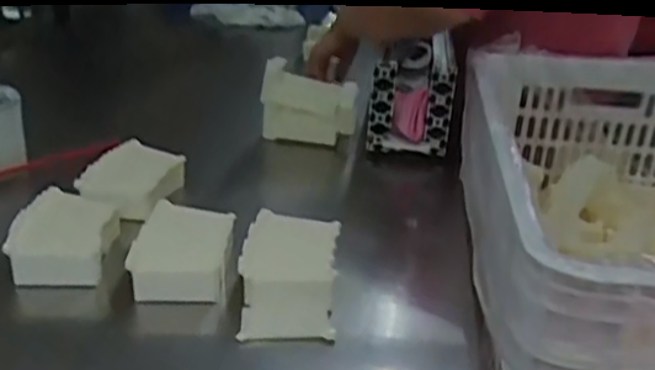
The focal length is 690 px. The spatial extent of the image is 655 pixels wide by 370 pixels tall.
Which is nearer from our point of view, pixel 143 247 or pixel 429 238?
pixel 143 247

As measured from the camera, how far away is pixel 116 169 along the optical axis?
73.6 cm

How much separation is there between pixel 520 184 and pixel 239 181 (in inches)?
19.61

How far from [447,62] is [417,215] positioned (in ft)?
0.91

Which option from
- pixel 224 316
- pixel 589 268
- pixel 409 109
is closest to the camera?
pixel 589 268

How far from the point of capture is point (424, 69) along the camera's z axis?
977 millimetres

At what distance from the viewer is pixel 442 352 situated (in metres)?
1.36

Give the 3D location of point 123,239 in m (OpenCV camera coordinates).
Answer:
(-0.205, 0.055, 0.700)

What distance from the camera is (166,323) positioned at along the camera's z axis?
0.60 meters

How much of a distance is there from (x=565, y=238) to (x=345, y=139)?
0.32 m

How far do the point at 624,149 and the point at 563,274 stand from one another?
0.48 metres

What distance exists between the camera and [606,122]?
84.5 centimetres

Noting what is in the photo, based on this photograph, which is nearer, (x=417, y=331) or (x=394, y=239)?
(x=394, y=239)

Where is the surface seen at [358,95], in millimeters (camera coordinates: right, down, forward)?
(41, -118, 917)

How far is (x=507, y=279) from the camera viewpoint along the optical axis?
1.537ft

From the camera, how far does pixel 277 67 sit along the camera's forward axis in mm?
934

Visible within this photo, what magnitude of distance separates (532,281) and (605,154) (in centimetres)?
46.9

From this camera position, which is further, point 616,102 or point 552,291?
point 616,102

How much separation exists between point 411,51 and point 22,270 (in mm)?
600

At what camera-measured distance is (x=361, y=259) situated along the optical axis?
0.94 meters

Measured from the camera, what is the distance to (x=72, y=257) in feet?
1.96

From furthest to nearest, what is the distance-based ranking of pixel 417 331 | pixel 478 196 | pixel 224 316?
pixel 417 331, pixel 478 196, pixel 224 316

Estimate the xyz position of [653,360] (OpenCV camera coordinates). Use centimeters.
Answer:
(20.7, 11.1, 44.1)
